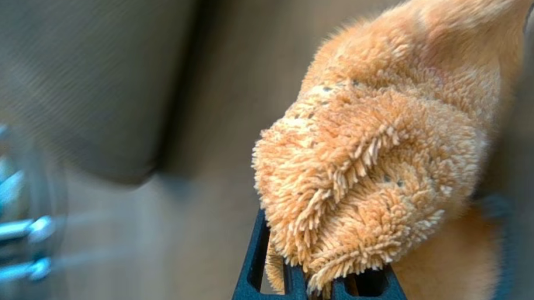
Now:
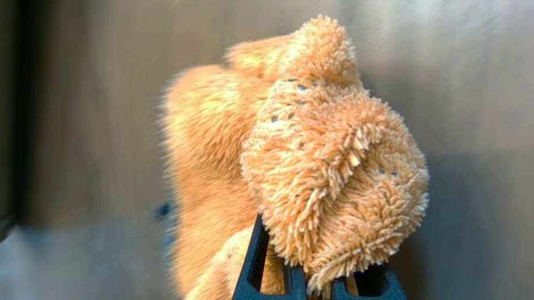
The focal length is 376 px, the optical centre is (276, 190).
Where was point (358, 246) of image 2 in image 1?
moved
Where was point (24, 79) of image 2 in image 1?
[198, 31]
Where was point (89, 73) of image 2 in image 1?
[289, 26]
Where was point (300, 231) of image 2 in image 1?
moved
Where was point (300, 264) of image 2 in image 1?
moved
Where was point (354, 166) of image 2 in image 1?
moved
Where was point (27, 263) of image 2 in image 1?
[162, 208]
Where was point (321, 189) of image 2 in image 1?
moved
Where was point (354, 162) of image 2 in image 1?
moved
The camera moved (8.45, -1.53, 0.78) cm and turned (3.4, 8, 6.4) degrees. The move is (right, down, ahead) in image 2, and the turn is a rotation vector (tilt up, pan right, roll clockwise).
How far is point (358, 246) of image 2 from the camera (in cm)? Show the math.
Match in image 1: it moved, so can't triangulate
Depth by eye: about 8.4 cm
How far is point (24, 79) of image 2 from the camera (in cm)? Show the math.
Match in image 1: (198, 31)
Lens distortion: small
Without the rotation = (198, 31) rotated by (-3.4, -8, -6.4) degrees = (127, 63)
Shift in x = 127 - 24 = 103 px
Pixels from centre = 127 - 276 = -149 px
Depth = (focal length * move right - pixels from centre * move ahead) / shift = (376 * 8.45 - (-149) * 0.78) / 103 = (3177.2 - (-116.22)) / 103 = 3293.42 / 103 = 32.0 cm
